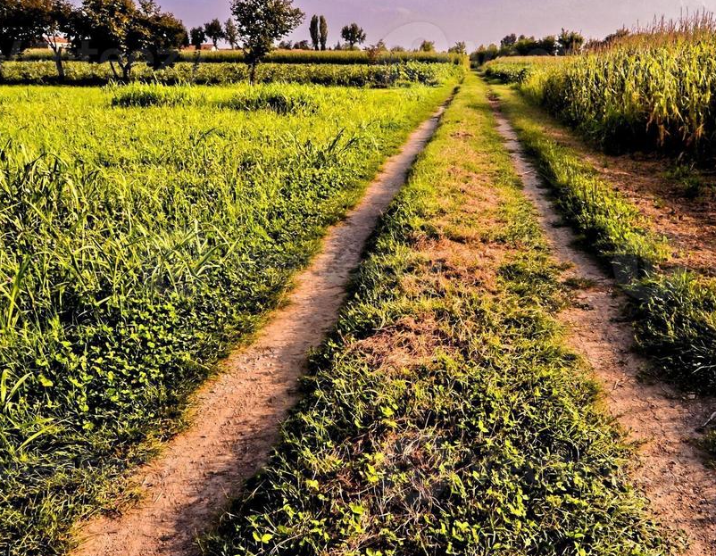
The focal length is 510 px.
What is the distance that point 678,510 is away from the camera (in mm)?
2530

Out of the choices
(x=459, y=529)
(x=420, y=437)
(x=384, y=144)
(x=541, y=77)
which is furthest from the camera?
(x=541, y=77)

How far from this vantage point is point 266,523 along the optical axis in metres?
2.50

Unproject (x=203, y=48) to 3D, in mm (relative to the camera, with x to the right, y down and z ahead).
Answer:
(-23034, -34491, 78315)

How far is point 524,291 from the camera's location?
4.82m

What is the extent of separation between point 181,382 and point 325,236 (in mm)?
3371

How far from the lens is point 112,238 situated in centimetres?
468

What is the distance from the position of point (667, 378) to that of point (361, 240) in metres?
3.95

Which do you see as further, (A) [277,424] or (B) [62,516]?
(A) [277,424]

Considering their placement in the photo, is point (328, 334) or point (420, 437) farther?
point (328, 334)

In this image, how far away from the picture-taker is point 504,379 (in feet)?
11.1

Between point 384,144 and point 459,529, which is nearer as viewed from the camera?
point 459,529

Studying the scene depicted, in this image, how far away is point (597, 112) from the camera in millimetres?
13617

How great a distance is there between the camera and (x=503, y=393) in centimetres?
327

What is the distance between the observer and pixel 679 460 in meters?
2.84

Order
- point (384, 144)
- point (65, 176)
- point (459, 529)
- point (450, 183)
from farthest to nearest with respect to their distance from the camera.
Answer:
point (384, 144), point (450, 183), point (65, 176), point (459, 529)

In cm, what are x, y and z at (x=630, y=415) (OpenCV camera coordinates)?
(181, 91, 323)

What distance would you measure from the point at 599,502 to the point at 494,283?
8.85ft

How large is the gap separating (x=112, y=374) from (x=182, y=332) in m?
0.71

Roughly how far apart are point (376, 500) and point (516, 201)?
610 cm

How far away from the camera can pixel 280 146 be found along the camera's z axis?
9.35m

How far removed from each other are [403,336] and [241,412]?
1340 millimetres

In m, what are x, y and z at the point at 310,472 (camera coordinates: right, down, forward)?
(-0.26, 1.07, 2.76)
